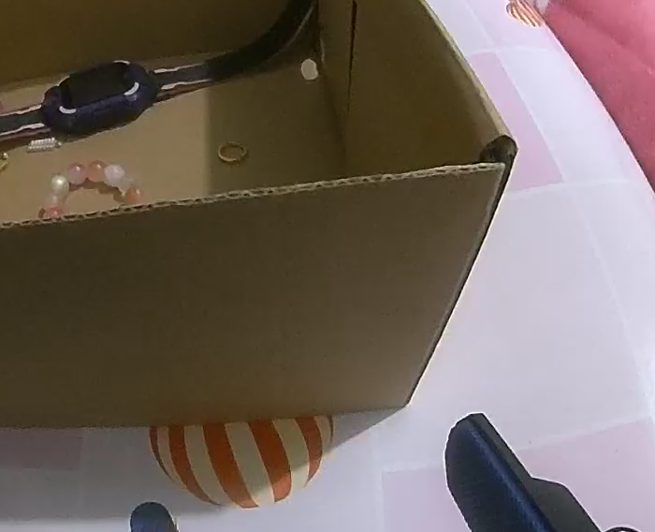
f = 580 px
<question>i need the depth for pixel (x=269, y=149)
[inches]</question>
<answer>Roughly 10.0 inches from the viewpoint.</answer>
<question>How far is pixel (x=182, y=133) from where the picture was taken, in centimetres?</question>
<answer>25.8 centimetres.</answer>
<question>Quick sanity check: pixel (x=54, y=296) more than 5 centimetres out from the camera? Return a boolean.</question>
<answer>True</answer>
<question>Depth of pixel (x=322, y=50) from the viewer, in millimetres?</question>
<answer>Pixel (x=322, y=50) sits about 275 millimetres away.</answer>
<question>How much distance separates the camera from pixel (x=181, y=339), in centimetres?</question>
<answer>12.6 centimetres.</answer>
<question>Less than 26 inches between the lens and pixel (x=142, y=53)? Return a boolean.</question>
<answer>True</answer>
